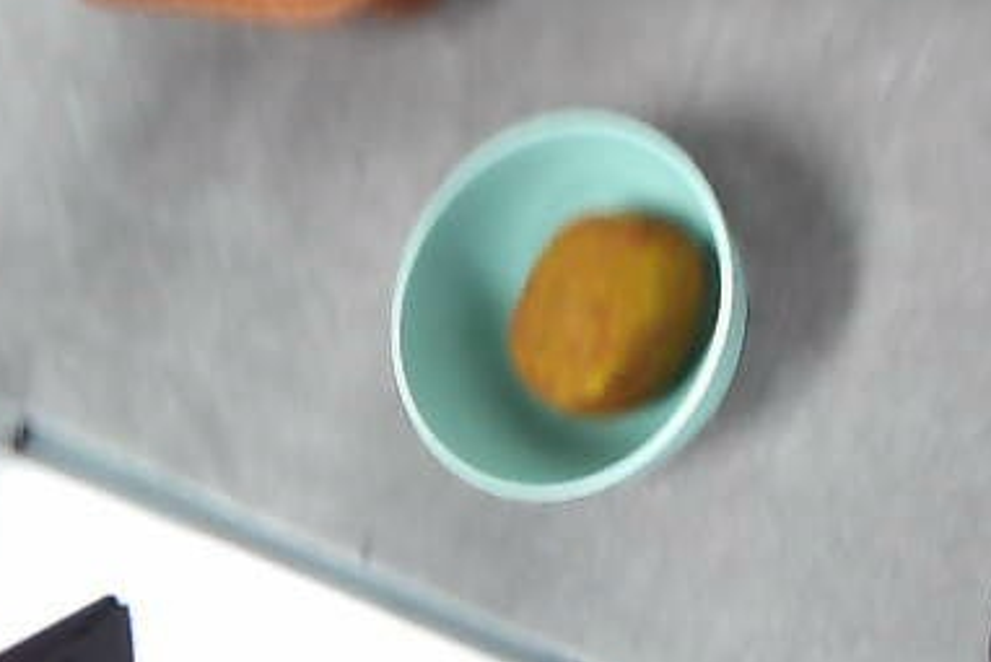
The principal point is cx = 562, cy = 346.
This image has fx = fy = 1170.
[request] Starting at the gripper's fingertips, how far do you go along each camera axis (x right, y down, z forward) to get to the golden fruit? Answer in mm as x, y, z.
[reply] (14, -40, 235)
